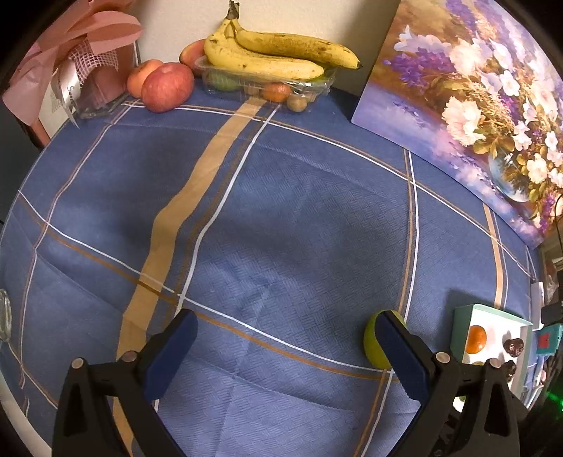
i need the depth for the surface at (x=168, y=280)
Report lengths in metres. About 0.157 metres
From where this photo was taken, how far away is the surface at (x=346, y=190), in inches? About 8.2 inches
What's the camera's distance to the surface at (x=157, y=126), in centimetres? About 21.0 centimetres
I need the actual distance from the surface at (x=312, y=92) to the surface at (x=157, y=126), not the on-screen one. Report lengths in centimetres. About 20.6 centimetres
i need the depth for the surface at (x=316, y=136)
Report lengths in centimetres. About 23.1 centimetres
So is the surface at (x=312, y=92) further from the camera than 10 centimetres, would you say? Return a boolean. True
